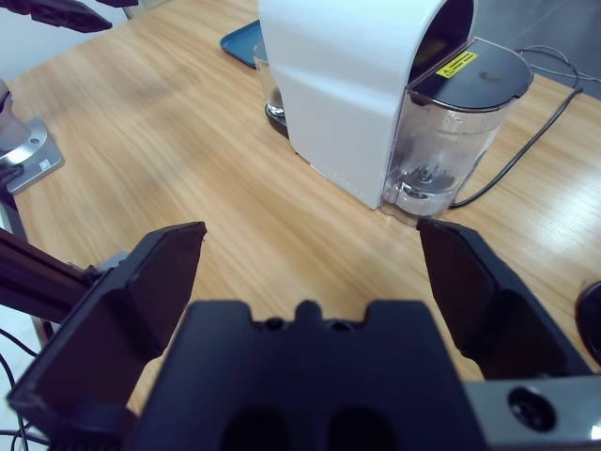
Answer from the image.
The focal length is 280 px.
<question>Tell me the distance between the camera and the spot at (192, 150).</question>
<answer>~0.459 m.</answer>
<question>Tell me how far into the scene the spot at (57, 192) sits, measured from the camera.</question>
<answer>~0.441 m.</answer>
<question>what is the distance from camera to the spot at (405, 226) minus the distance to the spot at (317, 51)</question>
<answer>~0.084 m.</answer>
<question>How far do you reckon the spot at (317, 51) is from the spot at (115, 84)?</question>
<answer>~0.554 m.</answer>
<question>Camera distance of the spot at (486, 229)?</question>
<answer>~0.338 m.</answer>
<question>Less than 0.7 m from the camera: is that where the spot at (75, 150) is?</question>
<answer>Yes.</answer>
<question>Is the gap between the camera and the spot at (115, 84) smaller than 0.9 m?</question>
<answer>Yes.</answer>
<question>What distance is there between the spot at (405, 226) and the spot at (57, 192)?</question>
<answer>~0.535 m.</answer>
